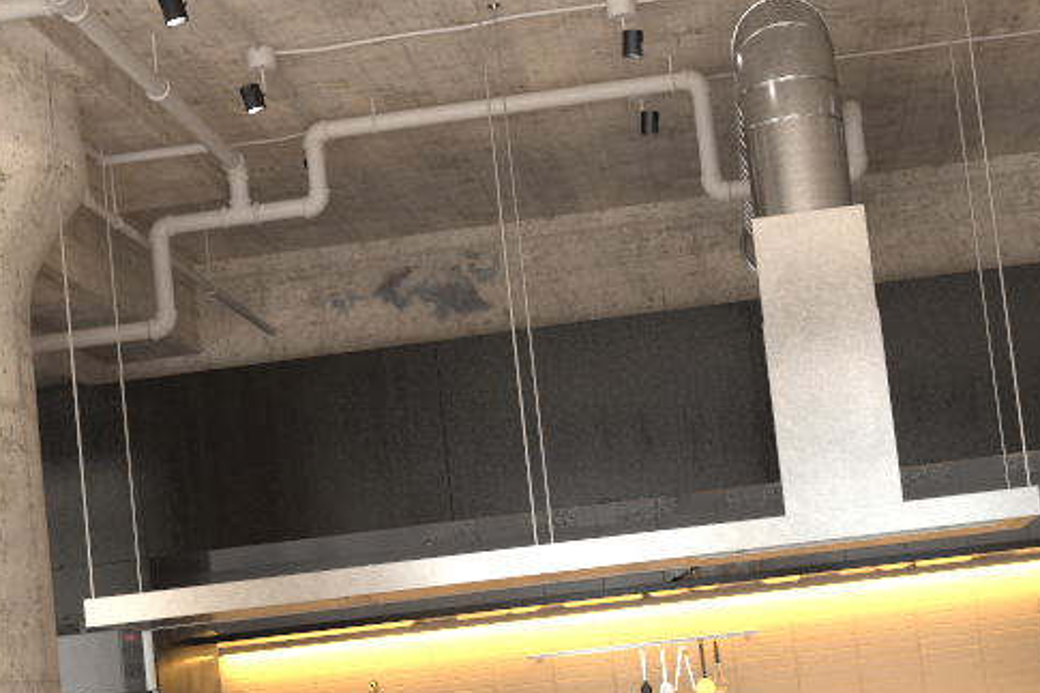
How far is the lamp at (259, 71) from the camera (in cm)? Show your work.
Edge pixels: (262, 44), (253, 114)
True span ≈ 26.1 cm
Span in pixels = √((262 - 253)² + (114 - 44)²) = 71 px
Focal length ≈ 1900 px
Distance = focal length · true span / span in pixels = 1900 · 26.1 / 71 = 698.5 cm
